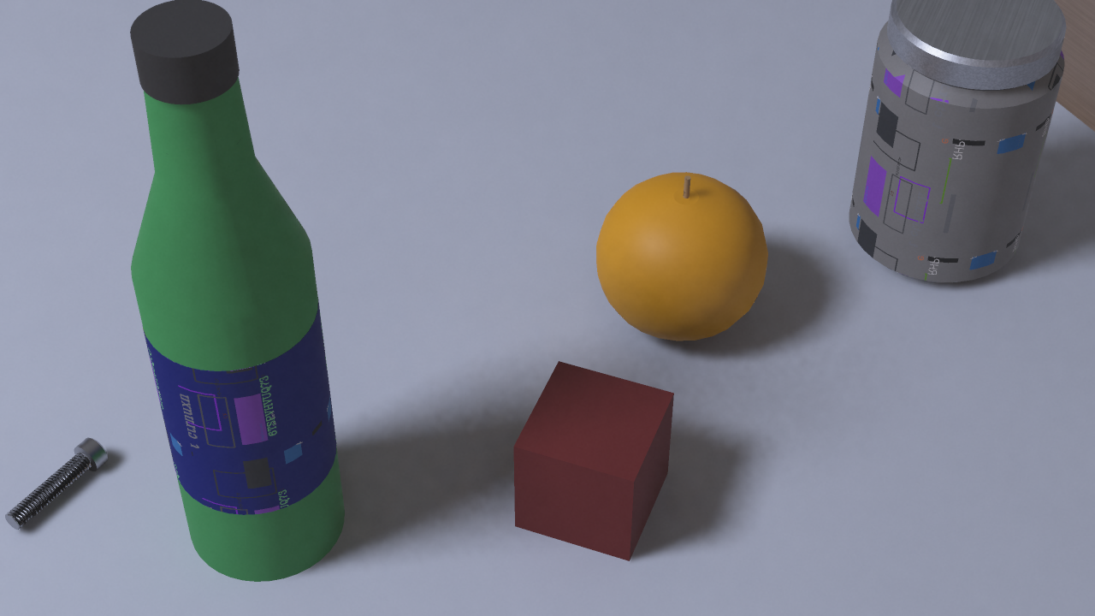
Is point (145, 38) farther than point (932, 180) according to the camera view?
No

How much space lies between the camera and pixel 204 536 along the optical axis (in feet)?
2.11

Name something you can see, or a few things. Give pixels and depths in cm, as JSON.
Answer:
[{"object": "bolt", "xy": [58, 482], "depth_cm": 67.5}, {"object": "jar", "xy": [955, 133], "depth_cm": 70.6}]

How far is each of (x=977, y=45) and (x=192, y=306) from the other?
0.33 m

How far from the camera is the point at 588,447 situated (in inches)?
25.13

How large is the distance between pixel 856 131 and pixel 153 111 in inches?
16.75

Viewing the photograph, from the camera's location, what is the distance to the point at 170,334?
56.5cm

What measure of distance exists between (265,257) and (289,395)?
0.06m

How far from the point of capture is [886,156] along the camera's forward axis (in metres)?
0.73

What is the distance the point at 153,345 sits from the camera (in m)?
0.58

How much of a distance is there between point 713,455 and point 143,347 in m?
0.25

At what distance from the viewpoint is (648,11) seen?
0.92 metres

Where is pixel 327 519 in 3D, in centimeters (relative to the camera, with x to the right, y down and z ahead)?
(-8.3, 8.0, 65.0)

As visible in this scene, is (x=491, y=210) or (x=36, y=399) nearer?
(x=36, y=399)

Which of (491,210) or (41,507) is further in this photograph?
(491,210)

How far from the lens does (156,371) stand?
0.59m

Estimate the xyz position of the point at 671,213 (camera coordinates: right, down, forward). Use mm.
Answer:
(50, -39, 704)

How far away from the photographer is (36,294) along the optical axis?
30.07 inches
